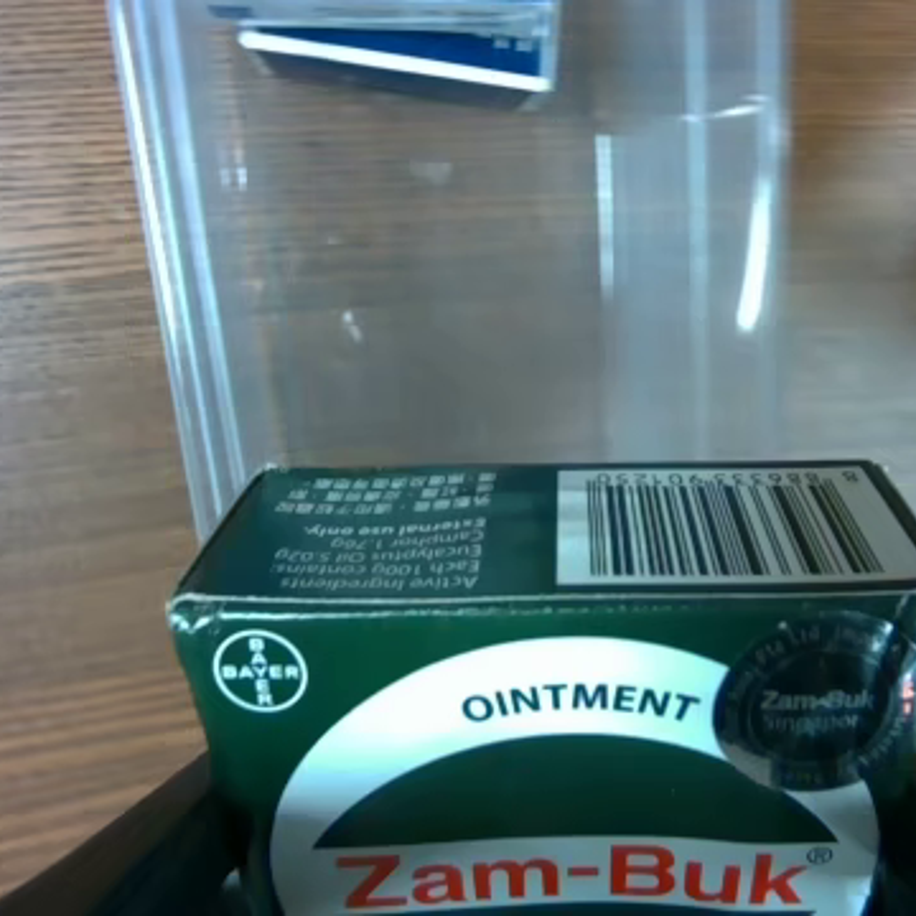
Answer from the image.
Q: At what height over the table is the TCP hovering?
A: The drop is 191 millimeters.
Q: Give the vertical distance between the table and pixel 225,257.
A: It's 0 millimeters up.
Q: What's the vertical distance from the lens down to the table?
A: It's 274 millimeters up.
